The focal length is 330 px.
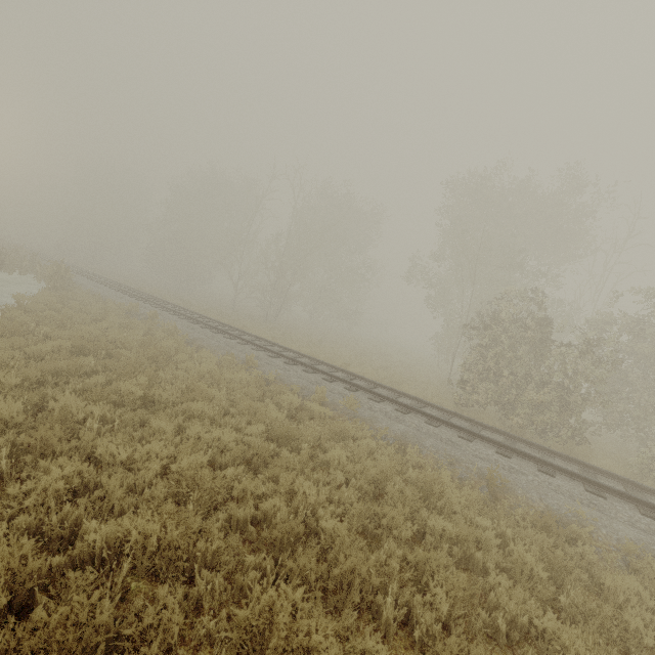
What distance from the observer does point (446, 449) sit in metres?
8.57

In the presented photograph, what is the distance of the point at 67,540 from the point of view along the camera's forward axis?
382 cm

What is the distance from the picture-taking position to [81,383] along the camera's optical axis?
7.31 m

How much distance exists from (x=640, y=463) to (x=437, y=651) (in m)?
12.7

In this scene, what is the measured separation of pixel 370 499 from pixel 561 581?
3.12m

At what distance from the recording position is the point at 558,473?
8500 mm

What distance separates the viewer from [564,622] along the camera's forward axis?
4488 millimetres

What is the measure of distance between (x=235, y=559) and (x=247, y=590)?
845mm

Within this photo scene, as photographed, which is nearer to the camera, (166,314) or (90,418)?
(90,418)

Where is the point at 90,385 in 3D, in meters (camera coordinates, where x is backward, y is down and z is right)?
(-7.46, 1.32, -5.40)

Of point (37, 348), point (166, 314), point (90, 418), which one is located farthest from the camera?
point (166, 314)

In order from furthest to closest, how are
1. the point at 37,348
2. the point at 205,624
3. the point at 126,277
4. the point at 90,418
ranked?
the point at 126,277
the point at 37,348
the point at 90,418
the point at 205,624

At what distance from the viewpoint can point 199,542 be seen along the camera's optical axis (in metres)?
3.78

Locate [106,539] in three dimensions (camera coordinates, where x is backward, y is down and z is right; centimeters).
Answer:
(-369, 239, -248)

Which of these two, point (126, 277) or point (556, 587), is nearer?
point (556, 587)

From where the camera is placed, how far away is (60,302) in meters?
15.4

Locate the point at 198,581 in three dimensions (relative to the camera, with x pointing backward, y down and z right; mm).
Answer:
(-3551, 2757, -1404)

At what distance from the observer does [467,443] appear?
29.7 ft

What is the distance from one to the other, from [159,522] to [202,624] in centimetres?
112

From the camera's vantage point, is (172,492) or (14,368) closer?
(172,492)
